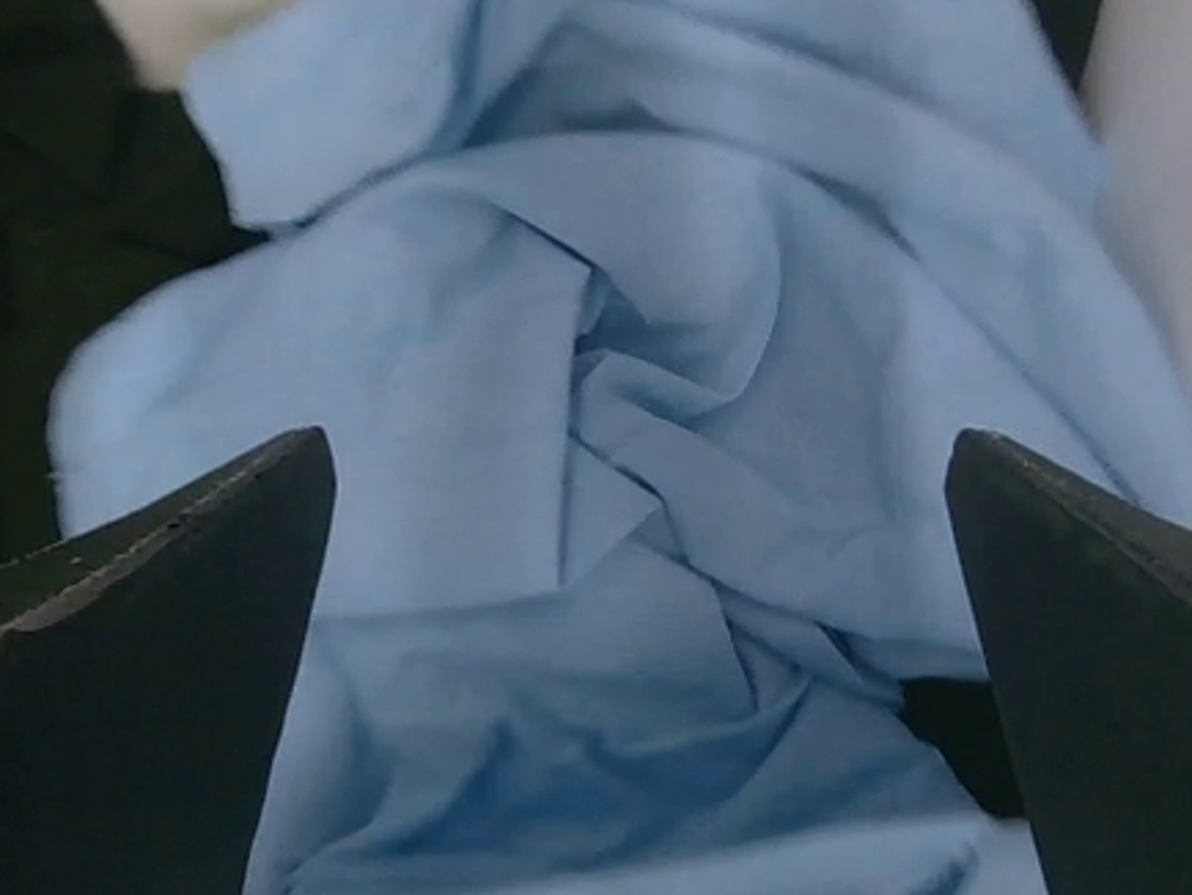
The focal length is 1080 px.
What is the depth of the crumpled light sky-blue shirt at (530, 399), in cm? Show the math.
Actual span ≈ 24.4 cm
Endpoints: (53, 399), (1187, 399)
Span in pixels = 1187 - 53 = 1134 px
Distance from the camera = focal length * actual span / span in pixels = 1080 * 24.4 / 1134 = 23.2 cm
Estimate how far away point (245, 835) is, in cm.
12.0
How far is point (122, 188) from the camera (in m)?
0.27
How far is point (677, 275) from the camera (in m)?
0.23
